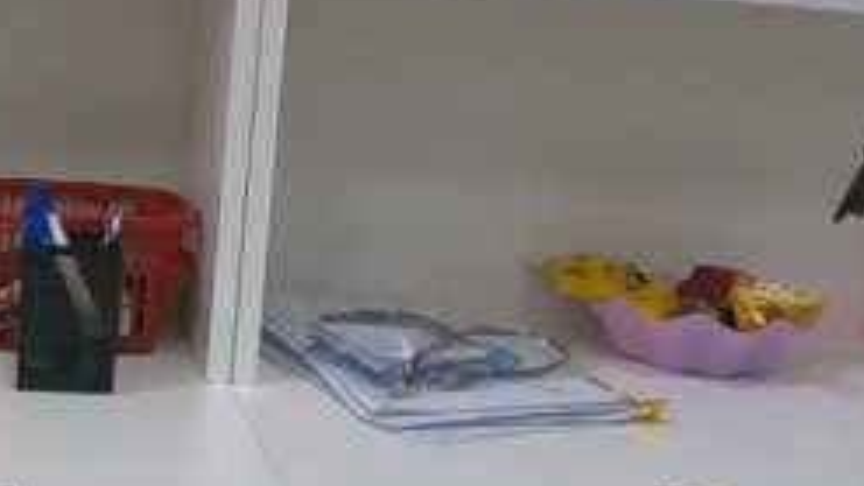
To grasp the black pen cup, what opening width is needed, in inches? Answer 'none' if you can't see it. 2.8 inches
